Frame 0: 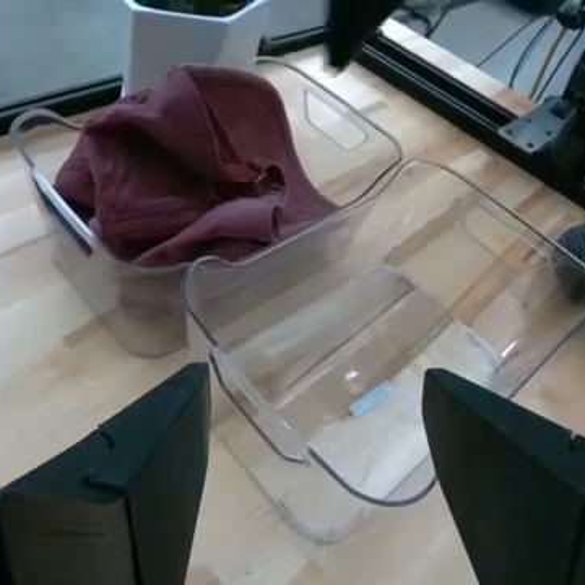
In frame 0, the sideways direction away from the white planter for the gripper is right.
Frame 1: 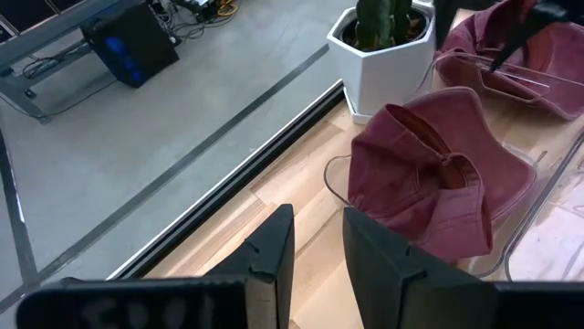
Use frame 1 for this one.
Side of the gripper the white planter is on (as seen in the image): right
